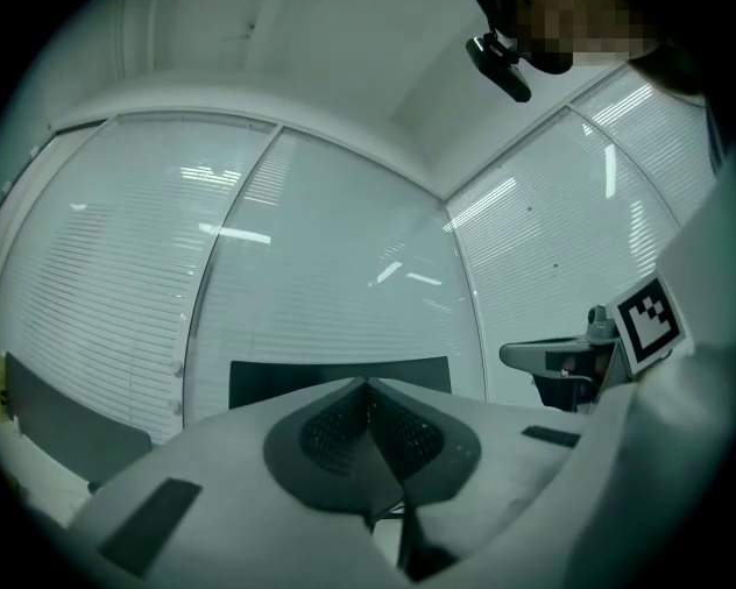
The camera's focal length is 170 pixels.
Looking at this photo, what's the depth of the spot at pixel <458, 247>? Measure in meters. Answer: 1.114
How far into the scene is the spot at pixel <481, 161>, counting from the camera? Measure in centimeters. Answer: 94.9
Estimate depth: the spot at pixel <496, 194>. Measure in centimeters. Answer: 87.5
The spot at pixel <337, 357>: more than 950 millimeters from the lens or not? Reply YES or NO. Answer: NO
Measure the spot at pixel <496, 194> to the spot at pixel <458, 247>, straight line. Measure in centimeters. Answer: 42.9
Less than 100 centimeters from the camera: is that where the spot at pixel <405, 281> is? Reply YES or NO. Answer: YES
